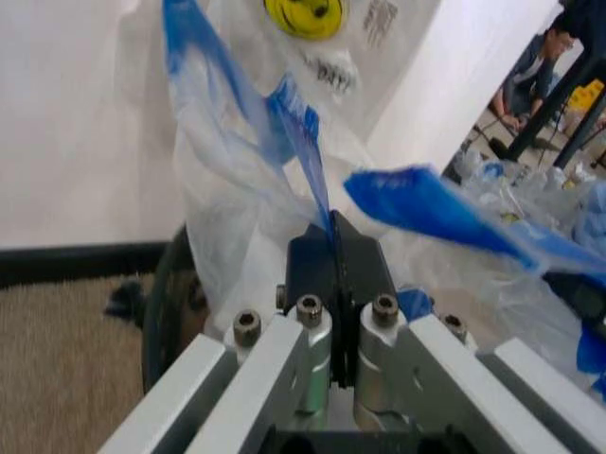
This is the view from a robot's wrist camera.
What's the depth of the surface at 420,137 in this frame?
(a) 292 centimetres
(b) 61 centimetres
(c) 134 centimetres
b
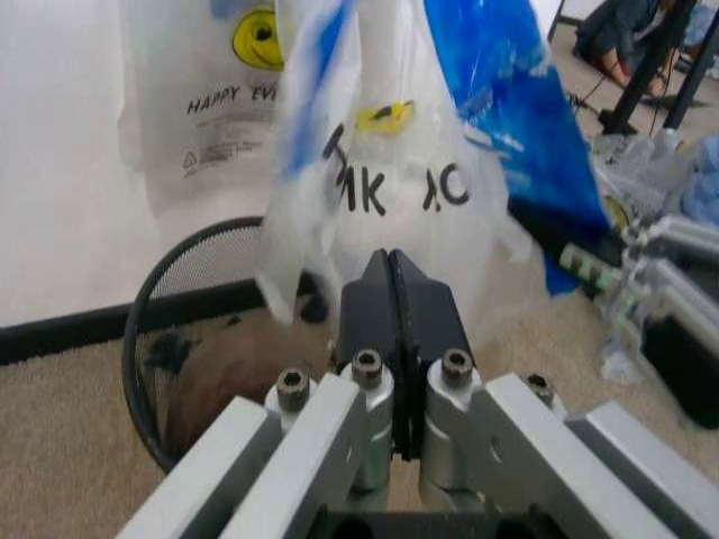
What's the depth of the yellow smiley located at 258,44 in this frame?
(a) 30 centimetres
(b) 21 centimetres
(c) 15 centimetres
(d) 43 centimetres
d
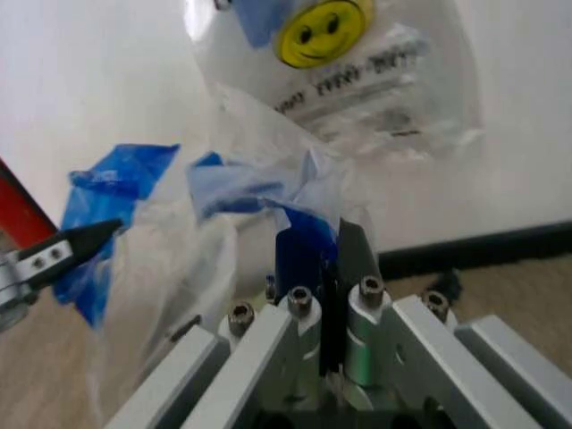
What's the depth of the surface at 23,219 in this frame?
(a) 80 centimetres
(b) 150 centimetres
a
